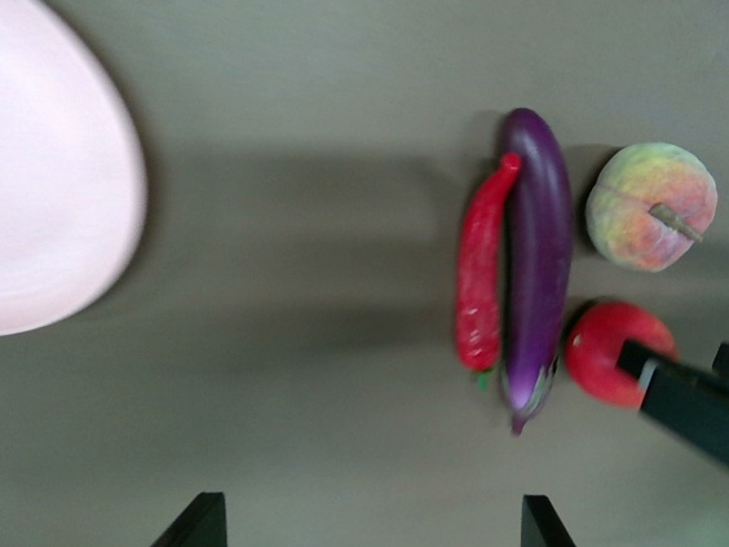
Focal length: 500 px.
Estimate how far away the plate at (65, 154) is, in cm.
26.8
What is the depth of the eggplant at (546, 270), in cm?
33.6
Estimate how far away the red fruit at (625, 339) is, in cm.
36.6
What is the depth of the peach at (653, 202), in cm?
29.2
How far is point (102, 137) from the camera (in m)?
0.268
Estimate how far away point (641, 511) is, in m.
0.513
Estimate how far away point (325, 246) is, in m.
0.332
